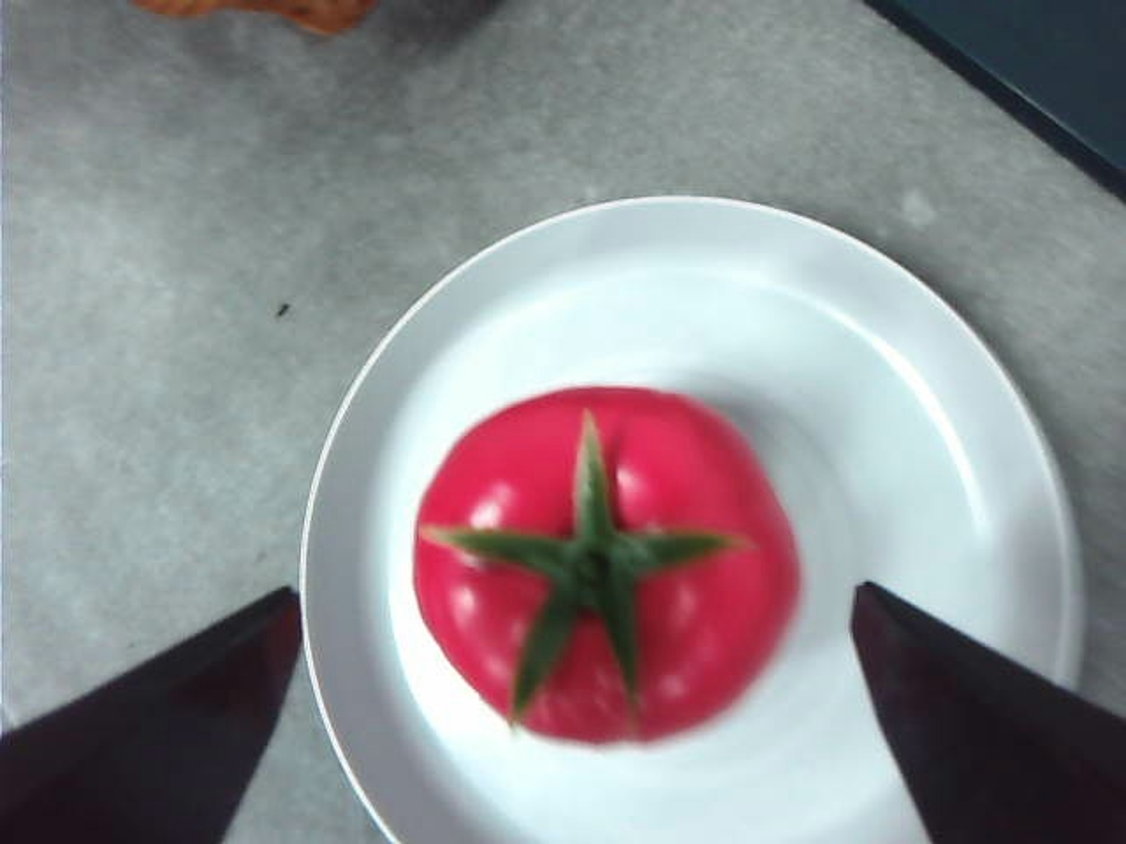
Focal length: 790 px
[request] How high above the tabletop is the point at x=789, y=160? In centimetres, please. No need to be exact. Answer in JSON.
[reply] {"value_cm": 0}
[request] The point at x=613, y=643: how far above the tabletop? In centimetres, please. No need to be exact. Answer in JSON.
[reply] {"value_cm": 7}
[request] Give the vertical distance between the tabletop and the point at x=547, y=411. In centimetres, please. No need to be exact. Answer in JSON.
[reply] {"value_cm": 6}
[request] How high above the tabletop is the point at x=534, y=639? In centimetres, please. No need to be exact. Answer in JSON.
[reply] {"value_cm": 7}
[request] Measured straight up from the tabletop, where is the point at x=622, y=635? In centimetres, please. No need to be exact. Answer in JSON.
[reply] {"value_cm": 7}
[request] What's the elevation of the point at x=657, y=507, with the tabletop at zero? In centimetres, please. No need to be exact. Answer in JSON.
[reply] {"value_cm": 6}
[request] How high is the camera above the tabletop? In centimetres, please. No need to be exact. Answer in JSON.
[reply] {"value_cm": 21}
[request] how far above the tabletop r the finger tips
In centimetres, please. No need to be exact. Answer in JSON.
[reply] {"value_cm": 9}
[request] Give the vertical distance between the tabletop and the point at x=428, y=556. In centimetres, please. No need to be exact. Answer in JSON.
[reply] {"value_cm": 6}
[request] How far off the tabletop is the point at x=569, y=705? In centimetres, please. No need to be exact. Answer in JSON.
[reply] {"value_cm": 6}
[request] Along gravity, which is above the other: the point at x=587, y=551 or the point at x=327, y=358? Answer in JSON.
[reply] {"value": "point at x=587, y=551"}
